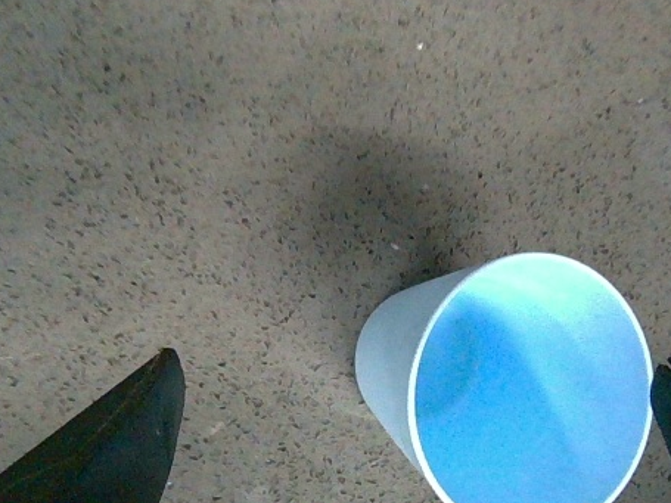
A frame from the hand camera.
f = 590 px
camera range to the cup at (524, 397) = 20.1cm
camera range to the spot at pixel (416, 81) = 24.3cm
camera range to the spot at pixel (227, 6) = 22.6cm
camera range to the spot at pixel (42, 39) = 20.8cm
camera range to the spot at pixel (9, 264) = 19.9cm
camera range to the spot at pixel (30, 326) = 19.9cm
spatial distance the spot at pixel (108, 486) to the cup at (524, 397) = 15.6cm
